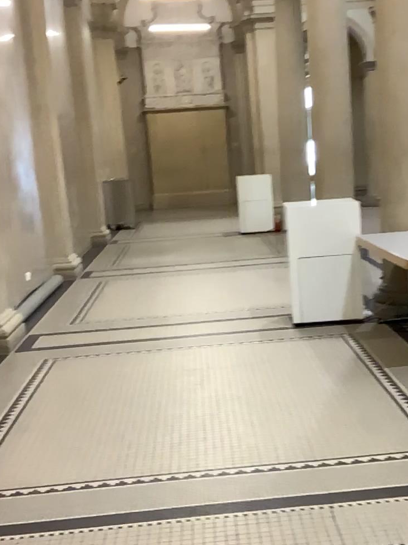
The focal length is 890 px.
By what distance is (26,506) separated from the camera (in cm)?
393

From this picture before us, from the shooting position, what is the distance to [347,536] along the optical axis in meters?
3.34

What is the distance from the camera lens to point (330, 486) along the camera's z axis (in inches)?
152

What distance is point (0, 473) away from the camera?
4357 millimetres

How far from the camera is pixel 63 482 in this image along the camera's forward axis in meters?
4.18
